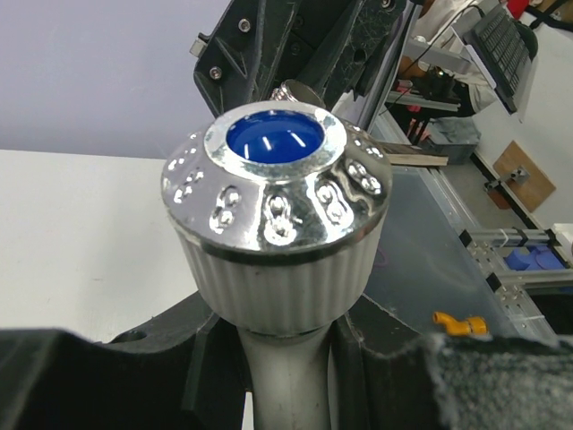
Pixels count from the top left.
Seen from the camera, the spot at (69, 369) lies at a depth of 3.4cm.
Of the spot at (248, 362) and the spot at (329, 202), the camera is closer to the spot at (329, 202).
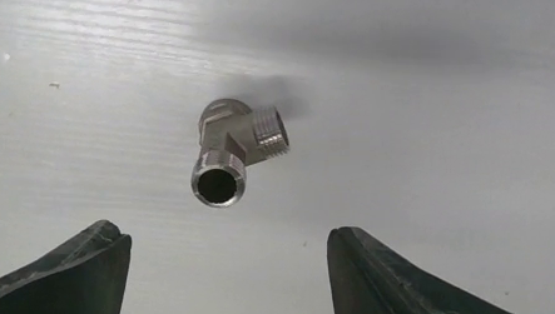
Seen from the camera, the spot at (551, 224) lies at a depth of 26.6cm.
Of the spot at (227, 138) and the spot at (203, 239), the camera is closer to the spot at (227, 138).
